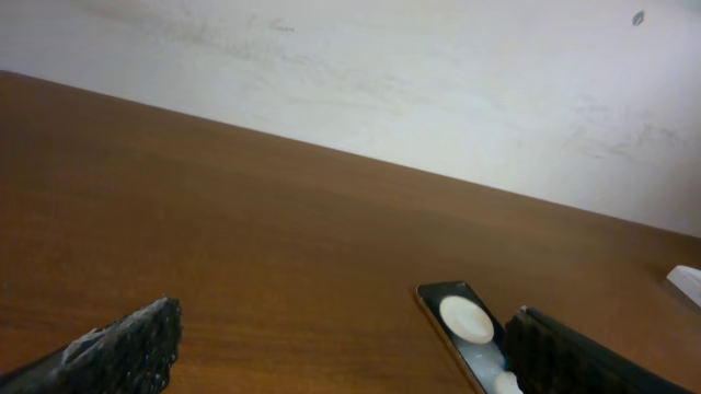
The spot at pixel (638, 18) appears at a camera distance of 553 millimeters.
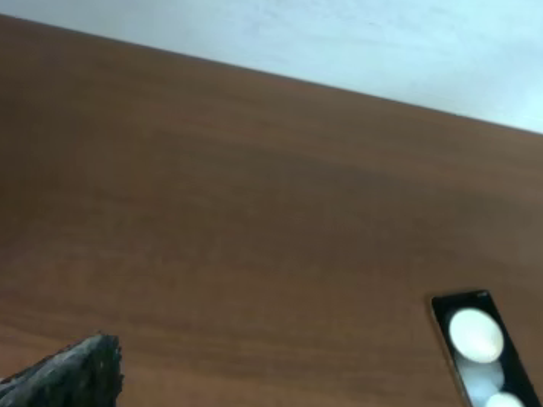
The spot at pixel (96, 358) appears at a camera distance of 94 millimeters.
